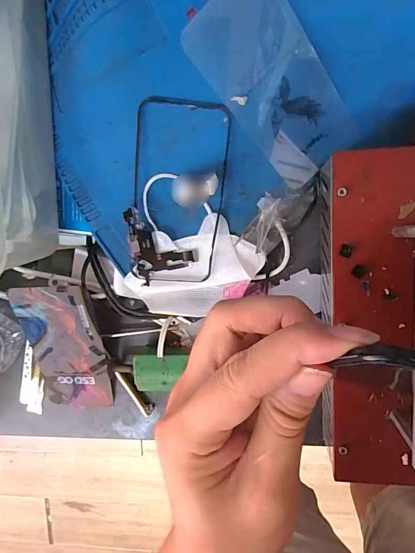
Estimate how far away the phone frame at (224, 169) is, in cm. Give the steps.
Edges: (224, 104), (202, 280)
True size ≈ 15.2 cm
Size in the image = √((224 - 202)² + (280 - 104)²) = 177 px
Focal length ≈ 360 px
Depth = focal length × true size / size in the image = 360 × 15.2 / 177 = 30.9 cm
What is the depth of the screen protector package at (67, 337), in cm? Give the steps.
Edges: (42, 286), (89, 408)
True size ≈ 13.6 cm
Size in the image = √((89 - 42)² + (408 - 286)²) = 131 px
Depth = focal length × true size / size in the image = 360 × 13.6 / 131 = 37.4 cm
